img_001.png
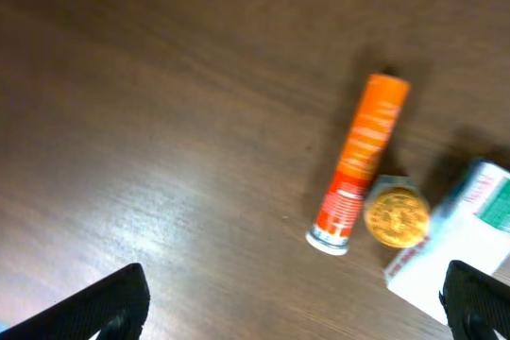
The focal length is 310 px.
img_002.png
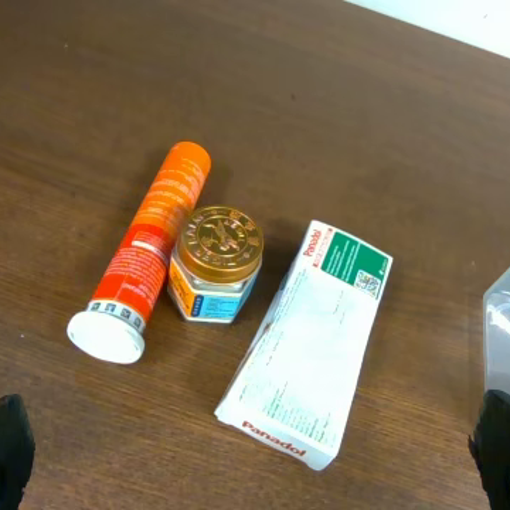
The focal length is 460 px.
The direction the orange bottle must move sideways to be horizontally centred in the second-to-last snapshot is left.
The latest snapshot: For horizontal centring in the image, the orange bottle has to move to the right.
